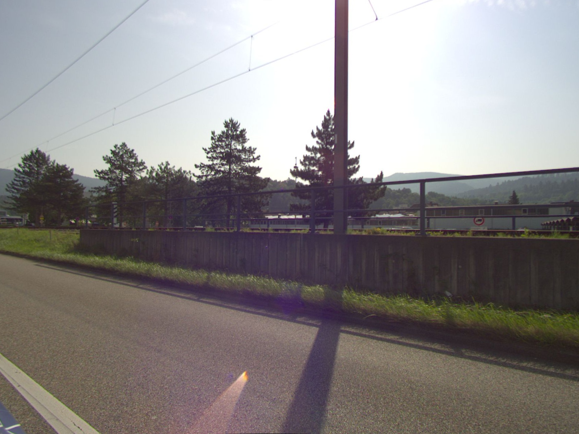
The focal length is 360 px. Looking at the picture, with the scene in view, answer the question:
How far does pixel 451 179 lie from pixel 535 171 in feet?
3.81

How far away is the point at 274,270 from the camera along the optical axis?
842 centimetres

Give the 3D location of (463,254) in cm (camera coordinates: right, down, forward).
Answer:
(283, 59, 605)

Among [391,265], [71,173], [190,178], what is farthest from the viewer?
[71,173]

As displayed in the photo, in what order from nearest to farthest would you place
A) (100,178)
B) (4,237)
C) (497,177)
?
(497,177) → (4,237) → (100,178)

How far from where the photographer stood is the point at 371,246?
6999 millimetres

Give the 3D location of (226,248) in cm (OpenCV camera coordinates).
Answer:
(-166, 81, 944)

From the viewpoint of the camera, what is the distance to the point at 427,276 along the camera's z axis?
21.0 ft

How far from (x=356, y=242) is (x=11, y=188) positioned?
85622 mm

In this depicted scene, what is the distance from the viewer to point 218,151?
122ft

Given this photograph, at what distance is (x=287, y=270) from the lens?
8.14 metres

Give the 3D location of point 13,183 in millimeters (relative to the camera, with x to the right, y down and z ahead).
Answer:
(-56187, -6625, 70467)

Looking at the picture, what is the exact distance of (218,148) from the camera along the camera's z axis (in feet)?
120

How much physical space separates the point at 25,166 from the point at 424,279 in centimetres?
8590

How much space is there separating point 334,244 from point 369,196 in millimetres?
20826

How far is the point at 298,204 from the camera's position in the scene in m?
29.8

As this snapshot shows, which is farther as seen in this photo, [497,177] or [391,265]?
[391,265]

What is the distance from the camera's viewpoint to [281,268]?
8.32 m

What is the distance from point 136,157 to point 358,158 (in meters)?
35.8

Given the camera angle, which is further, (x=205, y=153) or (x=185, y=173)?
(x=185, y=173)

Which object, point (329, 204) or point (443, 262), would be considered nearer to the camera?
point (443, 262)

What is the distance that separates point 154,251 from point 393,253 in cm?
791

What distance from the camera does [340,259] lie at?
24.3ft
